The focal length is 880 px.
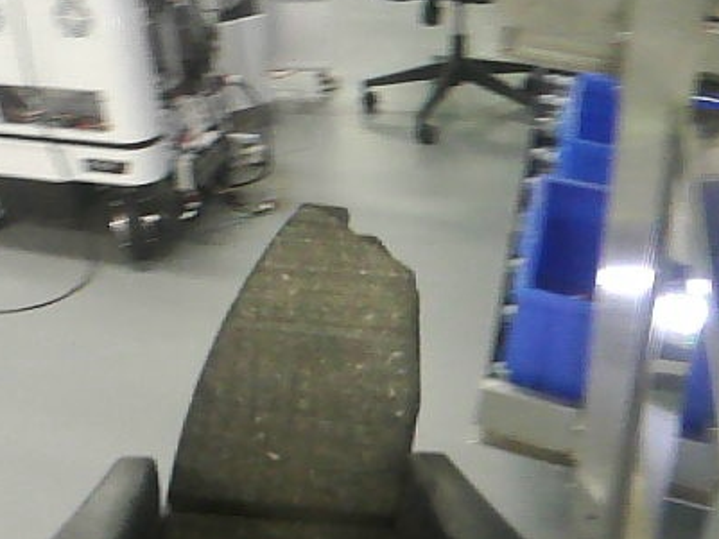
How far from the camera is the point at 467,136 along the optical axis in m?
2.86

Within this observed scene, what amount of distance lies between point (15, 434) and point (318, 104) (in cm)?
182.3

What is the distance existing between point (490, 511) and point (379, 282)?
0.135ft

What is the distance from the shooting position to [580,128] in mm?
1527

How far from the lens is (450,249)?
225.7 centimetres

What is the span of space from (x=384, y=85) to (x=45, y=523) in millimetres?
2123

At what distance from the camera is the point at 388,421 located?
11.5cm

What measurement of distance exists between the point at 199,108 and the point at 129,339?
67.7 cm

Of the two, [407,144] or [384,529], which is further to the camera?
[407,144]

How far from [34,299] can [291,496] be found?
2.12m

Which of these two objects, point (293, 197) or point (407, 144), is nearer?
point (293, 197)

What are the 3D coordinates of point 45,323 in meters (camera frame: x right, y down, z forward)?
(-0.725, 0.124, 1.997)

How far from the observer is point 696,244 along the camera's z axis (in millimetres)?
643

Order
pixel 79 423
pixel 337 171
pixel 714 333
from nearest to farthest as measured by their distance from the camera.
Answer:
pixel 714 333, pixel 79 423, pixel 337 171

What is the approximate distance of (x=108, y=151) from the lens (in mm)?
2070

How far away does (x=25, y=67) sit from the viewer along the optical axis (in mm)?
1992

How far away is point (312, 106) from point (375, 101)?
221 millimetres

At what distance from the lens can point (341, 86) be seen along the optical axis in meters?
3.30

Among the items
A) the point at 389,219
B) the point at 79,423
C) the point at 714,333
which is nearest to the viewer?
the point at 714,333

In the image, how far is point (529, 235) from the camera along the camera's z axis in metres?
1.22

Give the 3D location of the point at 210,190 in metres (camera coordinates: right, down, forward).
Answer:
(-0.410, -0.219, 2.424)

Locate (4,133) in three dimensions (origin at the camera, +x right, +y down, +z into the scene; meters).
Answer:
(-0.870, -0.335, 2.125)

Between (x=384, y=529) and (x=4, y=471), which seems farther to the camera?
(x=4, y=471)
